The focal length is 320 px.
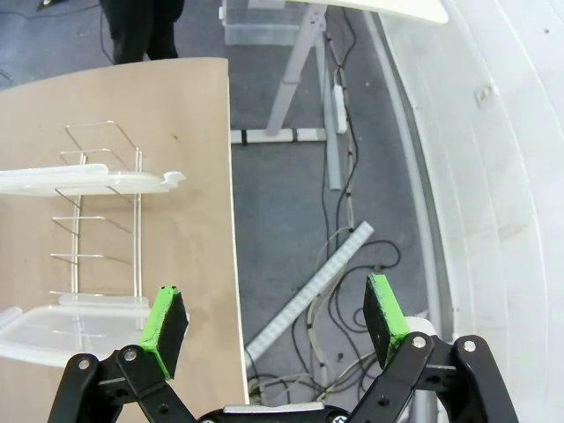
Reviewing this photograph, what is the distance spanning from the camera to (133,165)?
0.395 m

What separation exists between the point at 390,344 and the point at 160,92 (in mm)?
453

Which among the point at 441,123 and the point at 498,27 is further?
the point at 441,123

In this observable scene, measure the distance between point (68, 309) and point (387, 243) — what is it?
1314 mm

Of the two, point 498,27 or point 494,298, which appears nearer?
point 498,27

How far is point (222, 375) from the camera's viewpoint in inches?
14.02

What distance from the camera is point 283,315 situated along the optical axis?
1.245 meters

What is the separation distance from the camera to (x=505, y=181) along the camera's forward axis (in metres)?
0.973

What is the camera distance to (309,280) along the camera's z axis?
51.34 inches

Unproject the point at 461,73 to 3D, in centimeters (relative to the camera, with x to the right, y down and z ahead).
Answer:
(76.1, -61.2, 111.7)

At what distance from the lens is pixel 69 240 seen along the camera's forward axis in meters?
0.359

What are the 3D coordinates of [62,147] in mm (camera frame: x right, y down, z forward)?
(-320, -102, 382)

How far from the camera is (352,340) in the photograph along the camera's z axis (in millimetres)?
1281

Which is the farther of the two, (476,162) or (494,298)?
(476,162)

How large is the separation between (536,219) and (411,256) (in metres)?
0.655

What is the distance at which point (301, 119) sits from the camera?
1474 millimetres

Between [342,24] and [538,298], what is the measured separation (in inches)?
69.44
